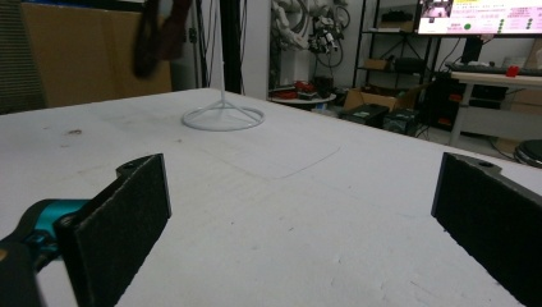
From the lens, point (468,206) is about 0.070 m away.
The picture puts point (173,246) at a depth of 0.188 m.
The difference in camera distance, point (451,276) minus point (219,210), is -0.059 m.
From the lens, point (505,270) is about 0.062 m away.
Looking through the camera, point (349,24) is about 3.092 m away.
